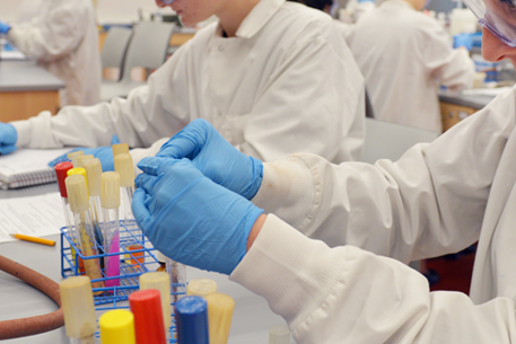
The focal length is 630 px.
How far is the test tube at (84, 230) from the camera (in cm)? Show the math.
Edges: (75, 174), (97, 287)
Physical span ≈ 16.3 cm
Span in pixels = √((97 - 75)² + (287 - 174)²) = 115 px
Depth = focal length · physical span / span in pixels = 630 · 16.3 / 115 = 89.3 cm
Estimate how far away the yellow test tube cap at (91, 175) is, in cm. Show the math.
Edges: (89, 155), (97, 196)
Physical span ≈ 6.0 cm
Span in pixels = √((97 - 89)² + (196 - 155)²) = 42 px
Depth = focal length · physical span / span in pixels = 630 · 6.0 / 42 = 90.0 cm
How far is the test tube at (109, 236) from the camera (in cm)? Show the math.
Edges: (110, 171), (110, 287)
Physical span ≈ 16.2 cm
Span in pixels = 287 - 171 = 116 px
Depth = focal length · physical span / span in pixels = 630 · 16.2 / 116 = 88.0 cm
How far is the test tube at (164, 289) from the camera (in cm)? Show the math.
Edges: (161, 271), (166, 332)
Physical span ≈ 6.2 cm
Span in pixels = √((166 - 161)² + (332 - 271)²) = 61 px
Depth = focal length · physical span / span in pixels = 630 · 6.2 / 61 = 64.0 cm
